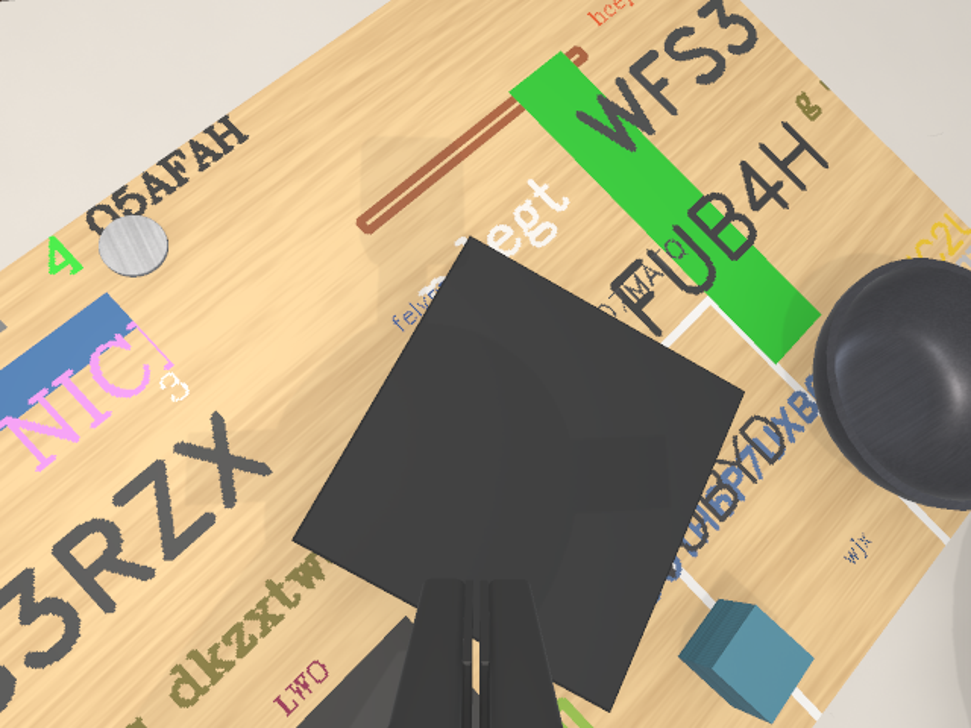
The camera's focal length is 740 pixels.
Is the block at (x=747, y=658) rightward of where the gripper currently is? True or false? True
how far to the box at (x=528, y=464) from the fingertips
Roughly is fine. 10 cm
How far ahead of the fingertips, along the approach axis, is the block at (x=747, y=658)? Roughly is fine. 8 cm
